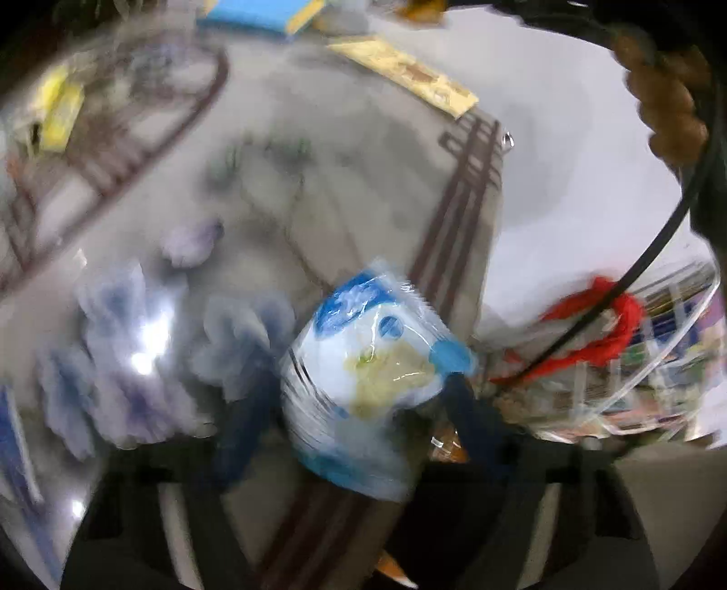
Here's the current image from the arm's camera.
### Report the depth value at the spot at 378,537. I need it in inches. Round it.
4 inches

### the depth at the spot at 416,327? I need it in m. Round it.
0.10 meters

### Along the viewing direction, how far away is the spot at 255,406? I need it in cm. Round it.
9 centimeters

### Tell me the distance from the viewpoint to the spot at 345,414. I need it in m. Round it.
0.10 meters

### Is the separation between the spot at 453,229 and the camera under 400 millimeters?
yes

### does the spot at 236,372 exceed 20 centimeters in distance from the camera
no

